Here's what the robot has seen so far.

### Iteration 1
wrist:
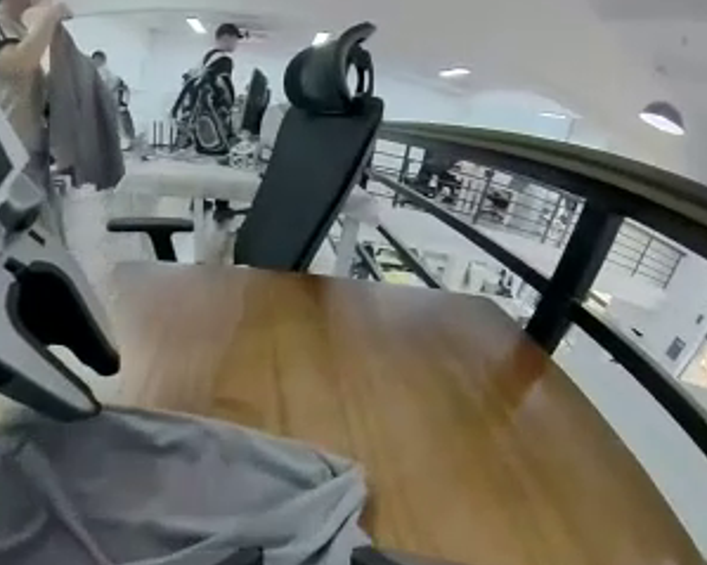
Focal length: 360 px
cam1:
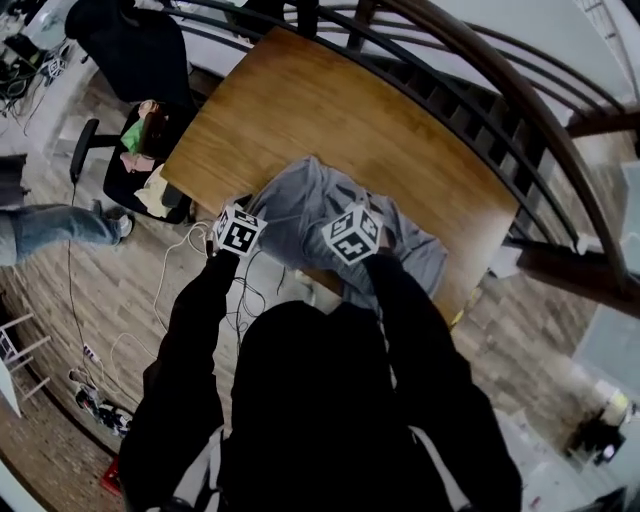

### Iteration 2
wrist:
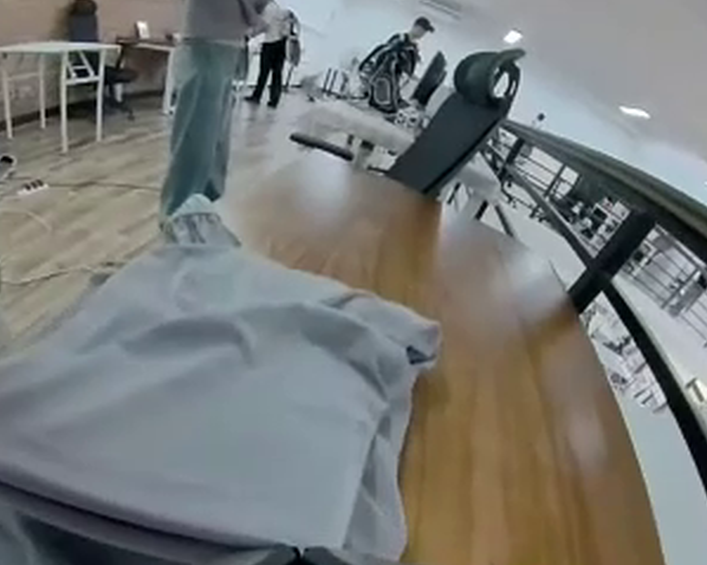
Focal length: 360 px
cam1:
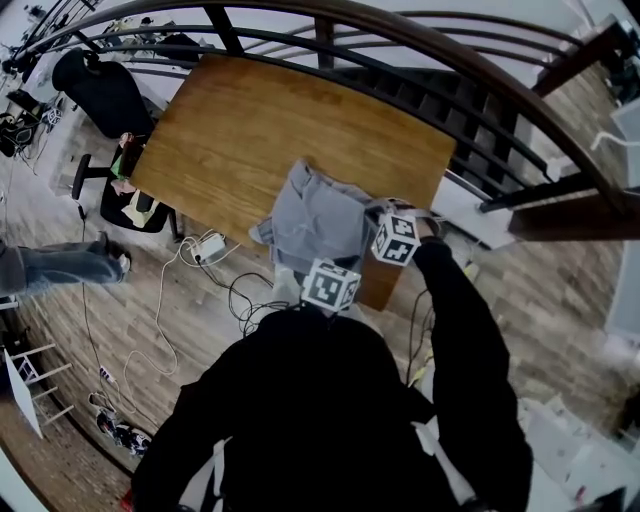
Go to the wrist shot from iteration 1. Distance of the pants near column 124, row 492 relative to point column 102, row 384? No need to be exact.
11 cm.
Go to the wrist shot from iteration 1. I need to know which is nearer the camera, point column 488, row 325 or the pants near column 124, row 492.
The pants near column 124, row 492.
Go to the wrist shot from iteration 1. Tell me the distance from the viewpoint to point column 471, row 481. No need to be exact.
24 cm.
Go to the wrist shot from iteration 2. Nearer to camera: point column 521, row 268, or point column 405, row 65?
Point column 521, row 268.
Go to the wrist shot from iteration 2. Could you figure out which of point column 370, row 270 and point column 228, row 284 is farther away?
Point column 370, row 270.
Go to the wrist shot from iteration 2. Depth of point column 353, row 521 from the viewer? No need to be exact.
15 cm.
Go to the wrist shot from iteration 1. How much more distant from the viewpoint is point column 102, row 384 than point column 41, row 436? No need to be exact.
6 cm.
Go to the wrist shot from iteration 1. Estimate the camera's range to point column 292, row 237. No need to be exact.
72 cm.
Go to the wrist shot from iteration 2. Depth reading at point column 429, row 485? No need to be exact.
20 cm.
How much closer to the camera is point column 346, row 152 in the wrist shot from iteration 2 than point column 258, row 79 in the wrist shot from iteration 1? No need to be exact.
27 cm.
